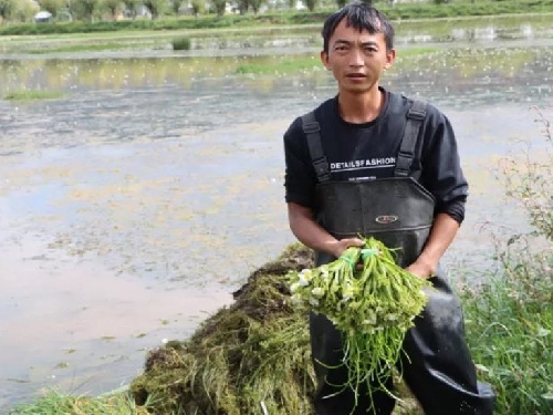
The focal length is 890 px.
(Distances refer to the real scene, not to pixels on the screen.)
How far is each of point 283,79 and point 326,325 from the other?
18231 mm

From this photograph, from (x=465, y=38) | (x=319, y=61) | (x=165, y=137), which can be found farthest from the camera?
(x=465, y=38)

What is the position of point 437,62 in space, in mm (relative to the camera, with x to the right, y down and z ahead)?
(4081, -3674, 22653)

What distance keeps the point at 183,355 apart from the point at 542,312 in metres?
1.82

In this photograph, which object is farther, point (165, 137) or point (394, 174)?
point (165, 137)

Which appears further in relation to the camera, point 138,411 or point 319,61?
point 319,61

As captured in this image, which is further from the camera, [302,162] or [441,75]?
[441,75]

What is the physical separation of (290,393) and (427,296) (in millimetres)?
1467

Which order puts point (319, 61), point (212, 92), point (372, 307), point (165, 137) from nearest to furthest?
1. point (372, 307)
2. point (165, 137)
3. point (212, 92)
4. point (319, 61)

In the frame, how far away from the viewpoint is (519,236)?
4.36 metres

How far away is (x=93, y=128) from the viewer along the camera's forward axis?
48.3ft

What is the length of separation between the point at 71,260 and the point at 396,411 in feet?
13.8

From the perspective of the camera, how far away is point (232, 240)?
7.58 meters

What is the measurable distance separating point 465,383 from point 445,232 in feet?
1.66

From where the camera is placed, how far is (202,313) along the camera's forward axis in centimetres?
604

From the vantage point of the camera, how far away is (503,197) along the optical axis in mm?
7983

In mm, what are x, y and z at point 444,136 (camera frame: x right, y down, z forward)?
(551, -233, 2935)

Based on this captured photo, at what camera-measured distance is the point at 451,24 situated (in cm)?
4580

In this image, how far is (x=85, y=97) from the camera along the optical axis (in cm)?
1991

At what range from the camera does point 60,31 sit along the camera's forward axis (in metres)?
66.3

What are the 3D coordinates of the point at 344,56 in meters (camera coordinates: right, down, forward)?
(0.22, -0.49, 2.91)

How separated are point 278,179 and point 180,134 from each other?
4128 millimetres

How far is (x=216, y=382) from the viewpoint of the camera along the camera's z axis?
4.24m
